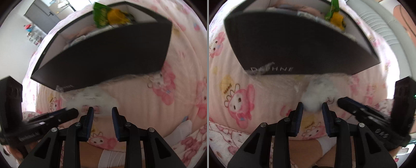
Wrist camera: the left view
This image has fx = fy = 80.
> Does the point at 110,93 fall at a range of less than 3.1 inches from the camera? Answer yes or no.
No
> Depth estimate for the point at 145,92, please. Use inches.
About 5.5 inches
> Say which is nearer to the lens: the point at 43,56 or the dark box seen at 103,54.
The dark box seen at 103,54
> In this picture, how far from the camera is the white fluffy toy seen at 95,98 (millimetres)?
About 159 millimetres
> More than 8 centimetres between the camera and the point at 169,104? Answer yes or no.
Yes
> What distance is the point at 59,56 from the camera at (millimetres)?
About 100 millimetres
